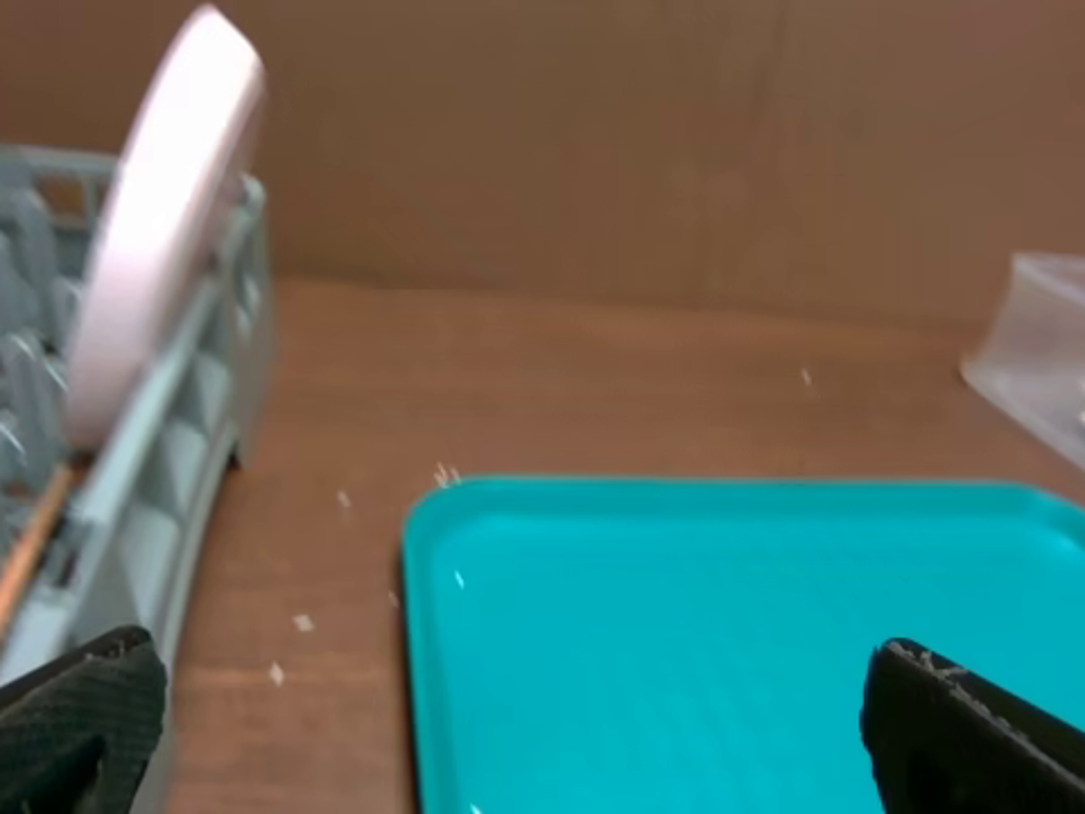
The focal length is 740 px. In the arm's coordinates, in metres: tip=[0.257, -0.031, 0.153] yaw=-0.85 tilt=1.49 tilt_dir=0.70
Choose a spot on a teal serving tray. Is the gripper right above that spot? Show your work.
Teal serving tray: at (647, 618)
Where the gripper would land: below the image
Offset right in the image: about 0.086 m
Offset up in the image: about 0.169 m
Image right, in the arm's axes = (cos(yaw), sin(yaw)) = (cos(-0.85), sin(-0.85)) = (0.660, -0.751)
Image up, in the arm's axes = (-sin(yaw), cos(yaw)) = (0.751, 0.660)
Move = offset right * image right + offset up * image up = 0.086 * (0.660, -0.751) + 0.169 * (0.751, 0.660) = (0.184, 0.047) m
New position = tip + move = (0.257, -0.031) + (0.184, 0.047) = (0.441, 0.016) m
Distance to move = sqrt(0.184^2 + 0.047^2) = 0.190 m
Lined up (within 0.02 m)? 0.190 >= 0.02, so no
